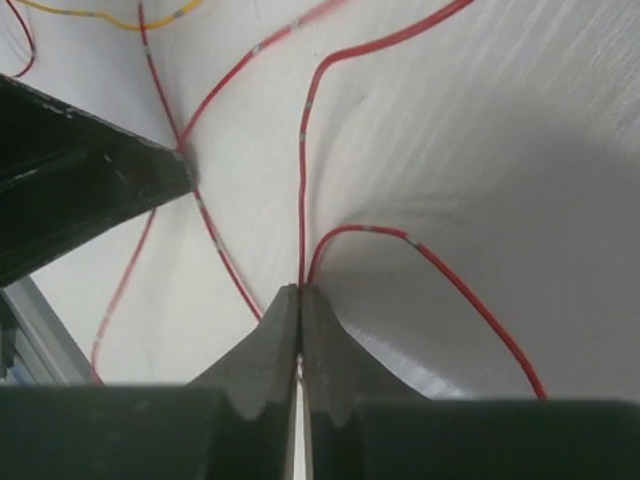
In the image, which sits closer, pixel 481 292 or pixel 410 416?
pixel 410 416

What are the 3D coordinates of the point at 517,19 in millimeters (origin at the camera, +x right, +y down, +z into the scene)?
(37, -41, 99)

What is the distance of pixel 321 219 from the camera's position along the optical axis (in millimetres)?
143

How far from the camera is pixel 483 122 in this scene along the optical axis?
108 mm

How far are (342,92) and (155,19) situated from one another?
78 mm

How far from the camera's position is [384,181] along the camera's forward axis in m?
0.127

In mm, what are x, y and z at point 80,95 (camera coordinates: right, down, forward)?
(-98, -59, 209)

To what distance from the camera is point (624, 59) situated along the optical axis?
90 mm

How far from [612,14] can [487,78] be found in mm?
23

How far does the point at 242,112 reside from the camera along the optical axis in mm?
152

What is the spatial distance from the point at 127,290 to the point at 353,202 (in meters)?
0.134

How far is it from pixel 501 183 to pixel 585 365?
41mm

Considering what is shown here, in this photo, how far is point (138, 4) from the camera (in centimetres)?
17.0

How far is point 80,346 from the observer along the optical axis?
27.6 centimetres

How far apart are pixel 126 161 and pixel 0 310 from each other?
25.4 cm

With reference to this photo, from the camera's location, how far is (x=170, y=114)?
0.174 metres

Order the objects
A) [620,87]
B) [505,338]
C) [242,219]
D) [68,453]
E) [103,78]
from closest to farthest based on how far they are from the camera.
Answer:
[68,453] → [620,87] → [505,338] → [242,219] → [103,78]

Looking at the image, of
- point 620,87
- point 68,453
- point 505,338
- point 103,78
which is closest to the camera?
point 68,453

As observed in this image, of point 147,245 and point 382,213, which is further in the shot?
point 147,245

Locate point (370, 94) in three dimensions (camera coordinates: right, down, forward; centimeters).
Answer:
(1.2, -3.4, 12.3)

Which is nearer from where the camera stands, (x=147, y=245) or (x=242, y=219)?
(x=242, y=219)

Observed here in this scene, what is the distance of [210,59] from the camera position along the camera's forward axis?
154 millimetres

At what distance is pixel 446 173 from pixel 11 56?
0.226m
